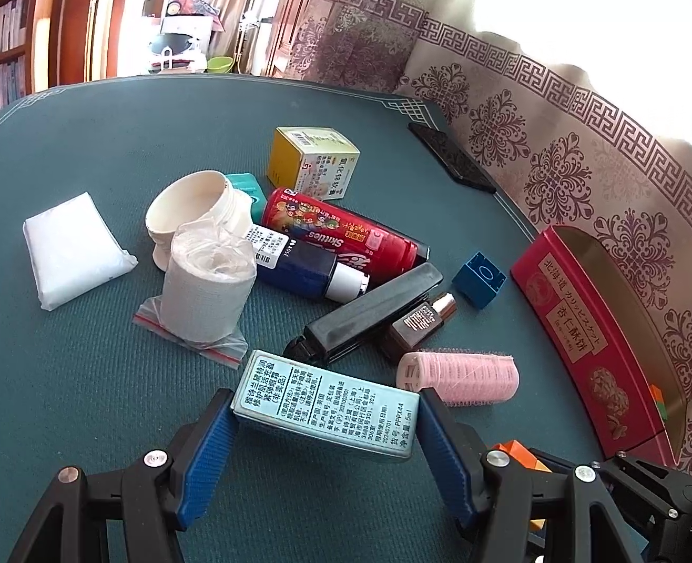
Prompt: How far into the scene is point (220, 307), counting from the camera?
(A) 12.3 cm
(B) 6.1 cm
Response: A

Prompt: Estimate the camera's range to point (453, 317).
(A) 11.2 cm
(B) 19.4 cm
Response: B

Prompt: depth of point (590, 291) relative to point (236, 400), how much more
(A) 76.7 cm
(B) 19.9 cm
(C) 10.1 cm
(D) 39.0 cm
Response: C

